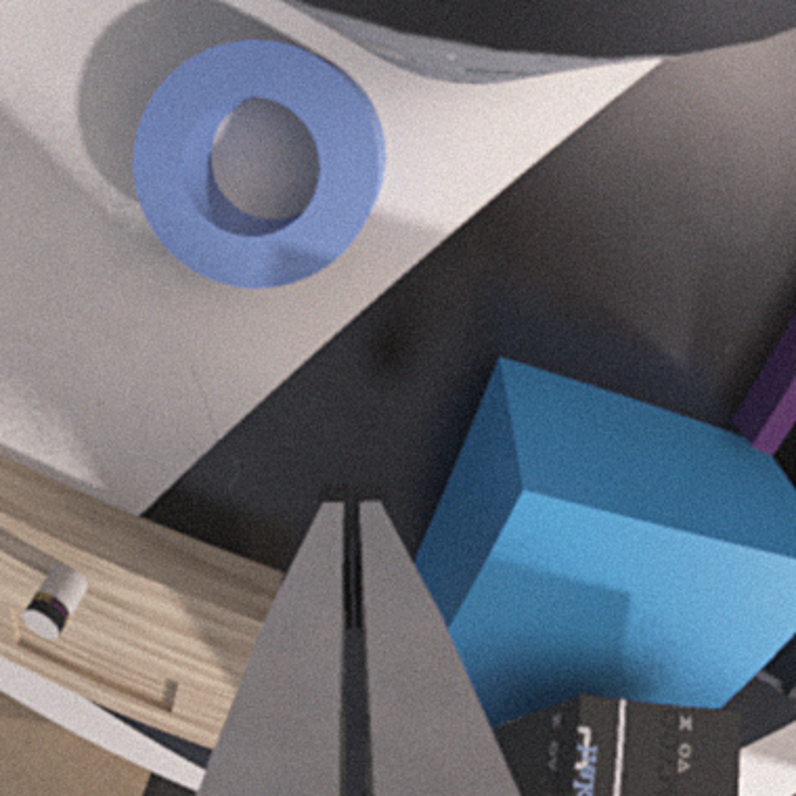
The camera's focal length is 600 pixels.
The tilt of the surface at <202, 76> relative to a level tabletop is 0°.
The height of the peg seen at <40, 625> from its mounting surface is 23 mm.
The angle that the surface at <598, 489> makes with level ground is 90°.
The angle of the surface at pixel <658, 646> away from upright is 90°.
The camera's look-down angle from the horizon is 61°.
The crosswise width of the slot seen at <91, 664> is 30 mm.
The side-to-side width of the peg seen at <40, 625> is 15 mm.
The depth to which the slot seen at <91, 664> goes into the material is 4 mm.
